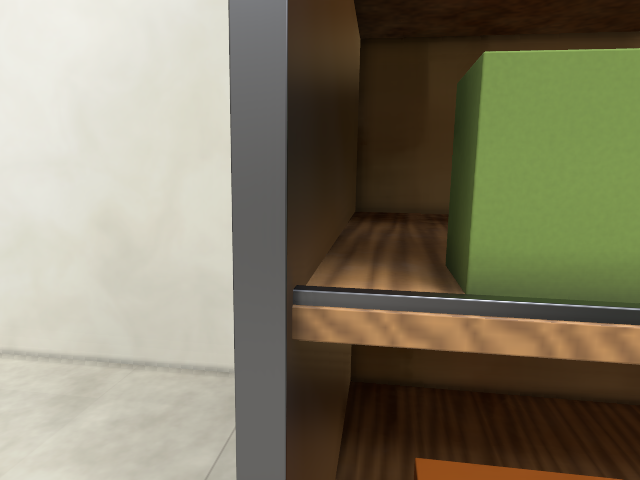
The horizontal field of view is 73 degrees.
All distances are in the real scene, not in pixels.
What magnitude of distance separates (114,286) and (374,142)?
146.5cm

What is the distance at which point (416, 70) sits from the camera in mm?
1027

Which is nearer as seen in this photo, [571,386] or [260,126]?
[260,126]

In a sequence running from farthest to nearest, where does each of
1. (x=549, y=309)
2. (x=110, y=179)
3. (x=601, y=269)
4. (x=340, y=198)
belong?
(x=110, y=179), (x=340, y=198), (x=601, y=269), (x=549, y=309)

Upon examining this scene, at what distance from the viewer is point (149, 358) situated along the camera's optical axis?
198.9 centimetres

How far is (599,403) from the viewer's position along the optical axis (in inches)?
42.05

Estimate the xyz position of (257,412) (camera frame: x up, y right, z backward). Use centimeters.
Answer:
(-12.9, -4.7, -32.1)

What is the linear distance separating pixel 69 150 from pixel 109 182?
8.90 inches

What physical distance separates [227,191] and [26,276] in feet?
3.525

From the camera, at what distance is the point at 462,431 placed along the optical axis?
0.943 m

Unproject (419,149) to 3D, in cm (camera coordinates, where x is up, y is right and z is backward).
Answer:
(22.2, 24.4, -105.4)

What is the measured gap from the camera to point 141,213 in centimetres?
188.1

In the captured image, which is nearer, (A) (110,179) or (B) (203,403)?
(B) (203,403)

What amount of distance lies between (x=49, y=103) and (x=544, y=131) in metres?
2.102

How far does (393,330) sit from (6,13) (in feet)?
7.524

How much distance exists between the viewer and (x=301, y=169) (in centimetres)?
34.1

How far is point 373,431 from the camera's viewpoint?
938 millimetres

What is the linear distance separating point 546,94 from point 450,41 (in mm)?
781

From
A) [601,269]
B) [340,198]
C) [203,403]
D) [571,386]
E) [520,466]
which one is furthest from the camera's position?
[203,403]

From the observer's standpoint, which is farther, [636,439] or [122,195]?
[122,195]

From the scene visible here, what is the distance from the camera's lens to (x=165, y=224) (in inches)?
73.76

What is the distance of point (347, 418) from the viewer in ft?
3.235

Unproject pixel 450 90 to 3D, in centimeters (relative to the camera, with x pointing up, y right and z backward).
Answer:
(35.6, 31.1, -102.3)
